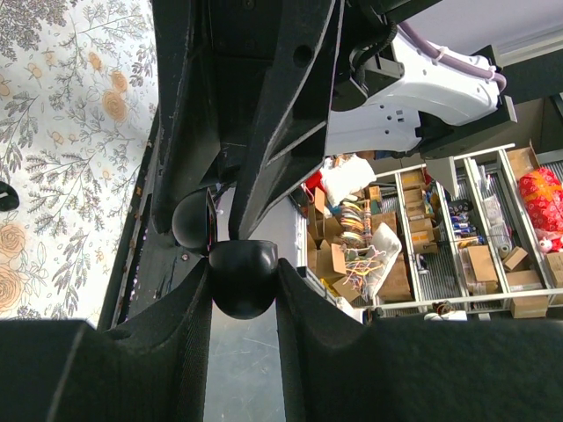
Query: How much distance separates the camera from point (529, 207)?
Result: 144.2 inches
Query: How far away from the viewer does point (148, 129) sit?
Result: 20.2 inches
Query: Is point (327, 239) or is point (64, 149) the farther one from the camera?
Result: point (327, 239)
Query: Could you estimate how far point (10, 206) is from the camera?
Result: 11.8 inches
